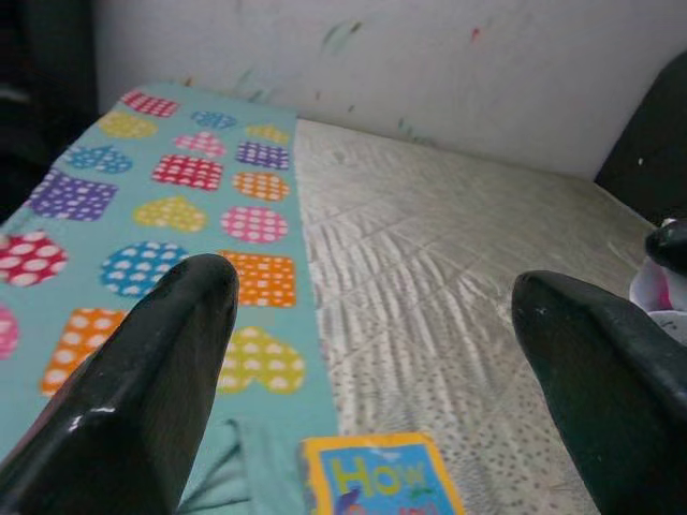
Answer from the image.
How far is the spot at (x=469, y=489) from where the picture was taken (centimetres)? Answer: It's 48.9 cm away.
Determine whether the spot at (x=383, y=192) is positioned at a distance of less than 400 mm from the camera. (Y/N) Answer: N
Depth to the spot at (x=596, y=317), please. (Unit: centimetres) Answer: Depth: 7.5 cm.
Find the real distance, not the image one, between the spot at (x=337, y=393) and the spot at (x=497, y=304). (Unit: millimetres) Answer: Around 402 mm, point to point.
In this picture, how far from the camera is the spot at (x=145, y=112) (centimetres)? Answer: Estimated at 109.0 cm.
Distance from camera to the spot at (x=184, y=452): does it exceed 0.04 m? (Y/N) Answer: Y
